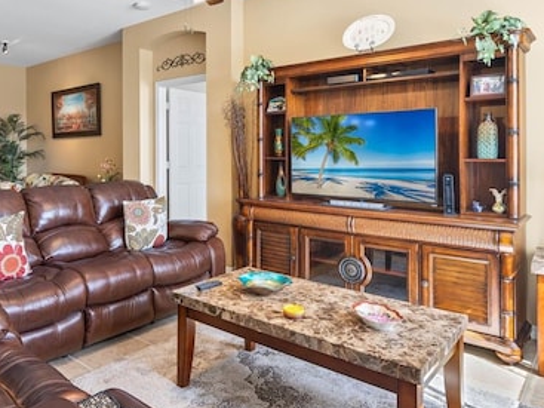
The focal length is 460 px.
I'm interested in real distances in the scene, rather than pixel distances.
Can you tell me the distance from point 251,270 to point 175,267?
0.67 m

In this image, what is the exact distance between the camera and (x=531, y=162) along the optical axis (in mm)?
3304

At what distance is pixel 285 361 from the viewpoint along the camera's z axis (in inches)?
109

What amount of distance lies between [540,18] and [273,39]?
2061 mm

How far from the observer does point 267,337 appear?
2101 millimetres

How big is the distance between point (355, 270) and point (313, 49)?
2.06 m

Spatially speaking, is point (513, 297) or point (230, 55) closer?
point (513, 297)

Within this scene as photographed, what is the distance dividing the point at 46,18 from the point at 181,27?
1.57m

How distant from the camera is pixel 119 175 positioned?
19.3 feet

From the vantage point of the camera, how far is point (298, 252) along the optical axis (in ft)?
12.2

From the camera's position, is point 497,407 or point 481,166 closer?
point 497,407

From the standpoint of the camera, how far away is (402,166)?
137 inches

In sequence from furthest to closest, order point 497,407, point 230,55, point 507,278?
point 230,55 > point 507,278 > point 497,407

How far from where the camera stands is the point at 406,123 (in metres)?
3.43

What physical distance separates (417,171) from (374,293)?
916 mm

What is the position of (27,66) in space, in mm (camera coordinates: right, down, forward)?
(-4226, -2374, 7158)

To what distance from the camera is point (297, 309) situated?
7.07 ft

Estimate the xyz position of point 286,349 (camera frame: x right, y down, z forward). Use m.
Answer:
(0.05, 0.61, 2.04)

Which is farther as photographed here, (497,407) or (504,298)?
(504,298)

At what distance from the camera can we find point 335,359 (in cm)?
192

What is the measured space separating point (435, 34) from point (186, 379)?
2.93 meters

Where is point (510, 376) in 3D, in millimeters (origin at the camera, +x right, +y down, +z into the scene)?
(1281, 929, 2863)

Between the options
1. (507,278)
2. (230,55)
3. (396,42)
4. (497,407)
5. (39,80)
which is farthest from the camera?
(39,80)
